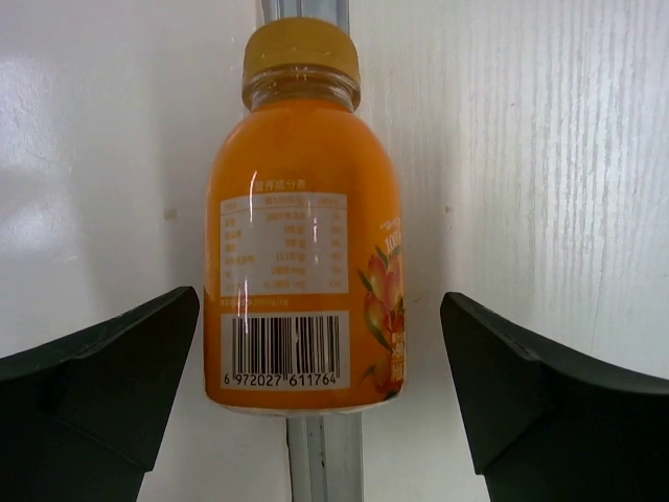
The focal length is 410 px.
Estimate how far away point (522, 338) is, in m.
0.098
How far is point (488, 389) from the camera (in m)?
0.106
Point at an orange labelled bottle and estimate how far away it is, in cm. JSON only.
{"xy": [305, 281], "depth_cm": 10.4}
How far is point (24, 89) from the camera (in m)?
0.185
